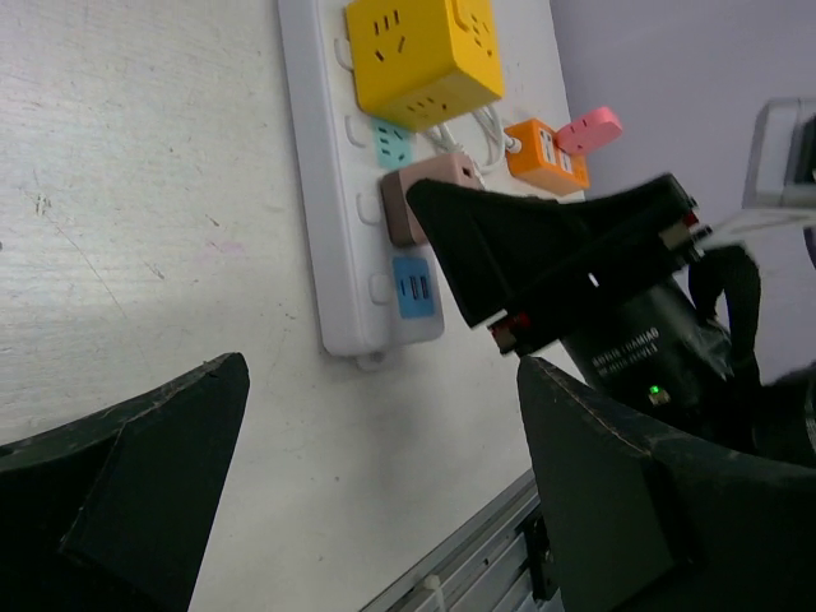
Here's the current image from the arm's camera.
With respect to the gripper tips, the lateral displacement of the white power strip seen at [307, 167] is 4 centimeters to the left.
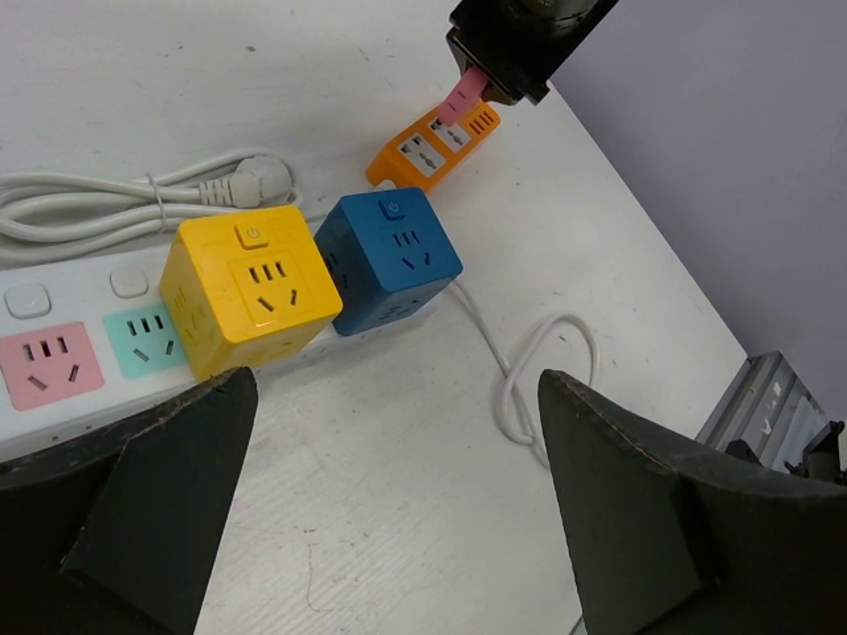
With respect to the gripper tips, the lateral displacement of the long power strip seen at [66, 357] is 15 centimeters to the left.
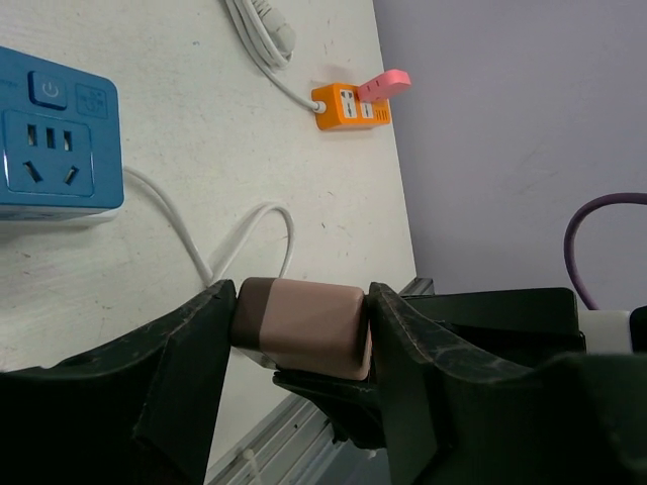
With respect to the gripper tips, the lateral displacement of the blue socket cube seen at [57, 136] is 10 centimeters to the left.
